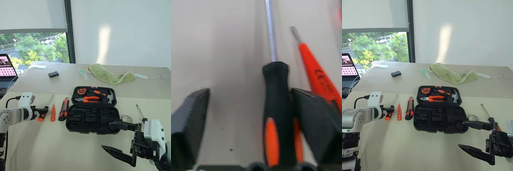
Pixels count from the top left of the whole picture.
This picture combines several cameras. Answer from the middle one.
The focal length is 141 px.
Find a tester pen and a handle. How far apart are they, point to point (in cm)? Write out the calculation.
Tester pen: at (319, 80), depth: about 10.8 cm
Handle: at (277, 114), depth: about 8.7 cm
Difference in the image plane: about 4.4 cm
Depth difference = 10.8 - 8.7 = 2.1 cm
Distance = sqrt(difference in the image plane^2 + depth difference^2) = sqrt(4.4^2 + 2.1^2) = 4.9 cm
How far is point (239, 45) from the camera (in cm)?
11.5
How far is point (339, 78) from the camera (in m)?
0.117
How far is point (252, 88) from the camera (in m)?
0.108
